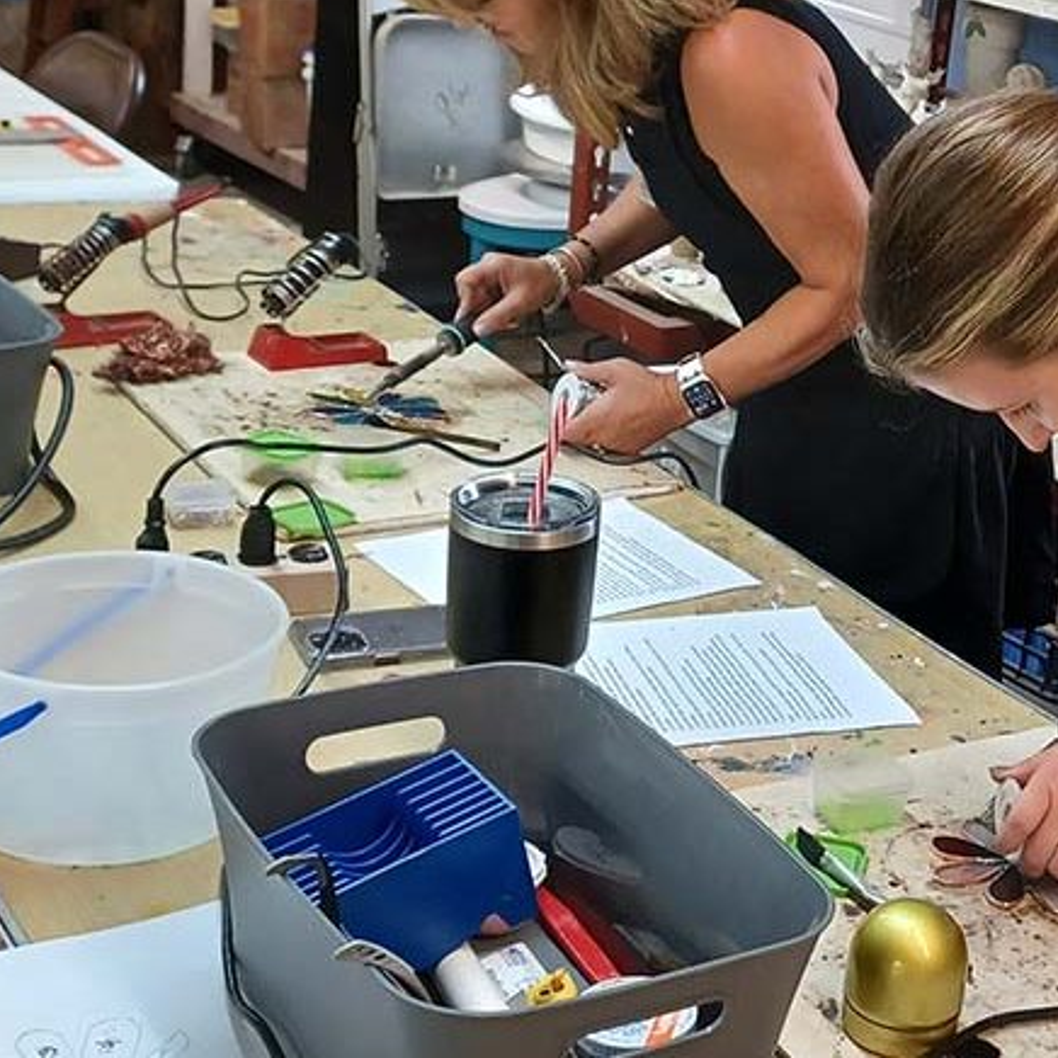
For this image, is the blonde woman located at (714, 173) less than 5 metres away from the camera?
[a] Yes
[b] No
a
Measure how much further back the point at (983, 581) is relative to the plastic container located at (95, 700).
[a] 0.3 metres
[b] 0.8 metres
[c] 1.5 metres
[d] 0.5 metres
b
Give me the range from the camera to the black tumbler cup.
[a] 1.2 metres
[b] 0.7 metres
[c] 2.0 metres
c
i need the depth for the red and white striped straw
[a] 1.1 metres
[b] 2.0 metres
b
What's the spatial distance between the point at (137, 396) and the plastic container located at (95, 700)?
[a] 2.9 metres
[b] 0.7 metres
[c] 1.4 metres
b
depth of the point at (971, 149)
[a] 3.1 metres
[b] 1.8 metres
[c] 5.3 metres
[d] 9.0 metres
b
Find the depth of the point at (137, 396).
[a] 9.7 metres
[b] 2.5 metres
[c] 4.9 metres
b
